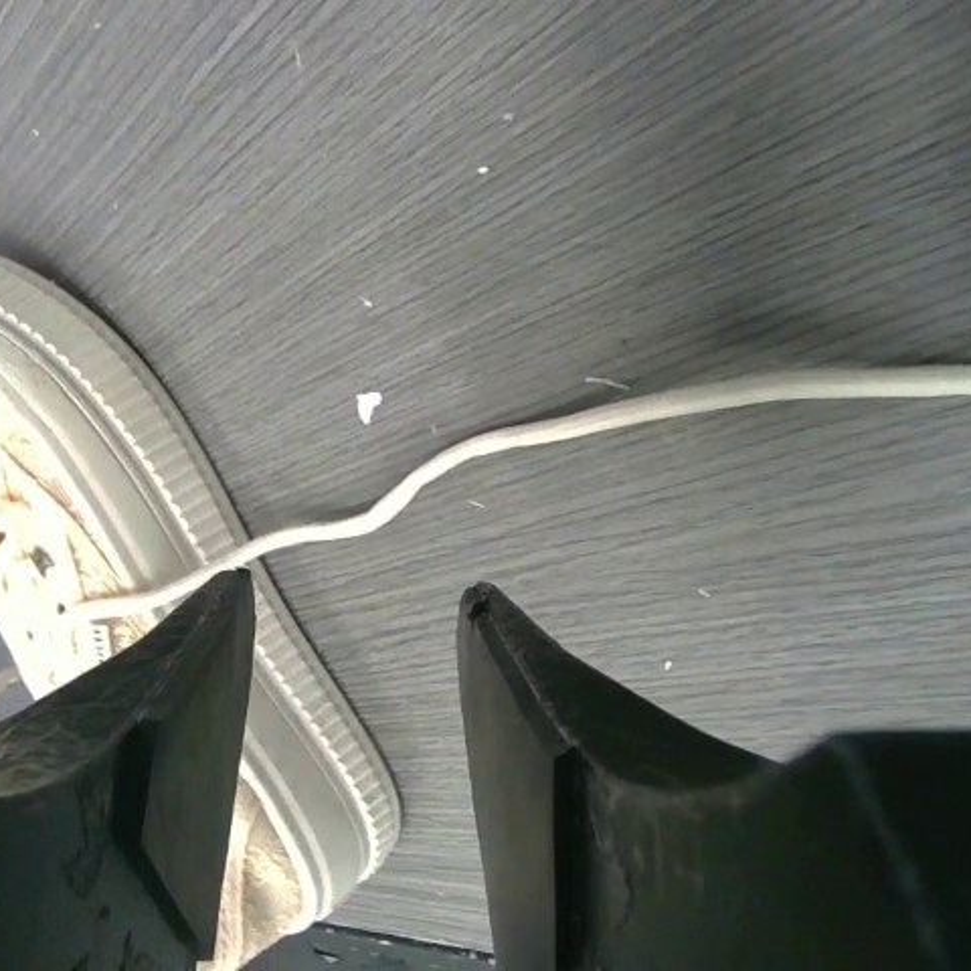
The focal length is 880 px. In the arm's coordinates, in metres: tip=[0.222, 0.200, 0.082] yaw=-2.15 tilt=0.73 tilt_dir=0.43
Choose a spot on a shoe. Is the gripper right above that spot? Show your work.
Shoe: at (25, 423)
Where the gripper would land: (546, 451)
Offset right in the picture ≈ -0.137 m
Offset up in the picture ≈ -0.013 m (as if seen from straight overhead; perspective puts the point's pixel above the landing spot)
Picture right, in the arm's axes = (cos(yaw), sin(yaw)) = (cos(-2.15), sin(-2.15)) = (-0.547, -0.837)
Picture up, in the arm's axes = (-sin(yaw), cos(yaw)) = (0.837, -0.547)
Move = offset right * picture right + offset up * picture up = -0.137 * (-0.547, -0.837) + (-0.013) * (0.837, -0.547) = (0.064, 0.122) m
New position = tip + move = (0.222, 0.200) + (0.064, 0.122) = (0.286, 0.322) m
Length of the move = sqrt(0.064^2 + 0.122^2) = 0.138 m
Lined up (within 0.02 m)? 0.138 >= 0.02, so no
